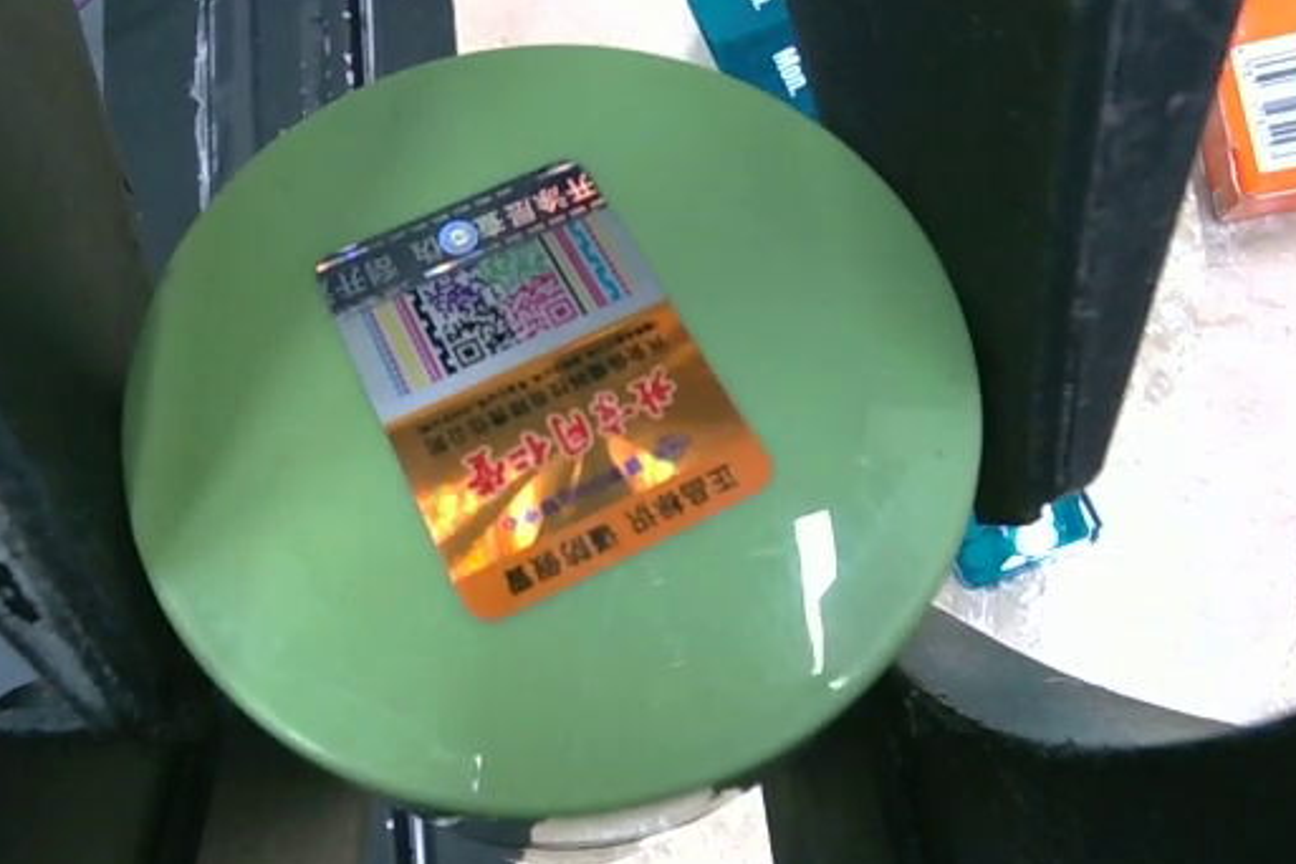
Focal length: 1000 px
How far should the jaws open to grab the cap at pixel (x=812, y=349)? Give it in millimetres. 49 millimetres, roughly.
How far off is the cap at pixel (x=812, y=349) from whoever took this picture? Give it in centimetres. Somewhere near 5.8 centimetres.
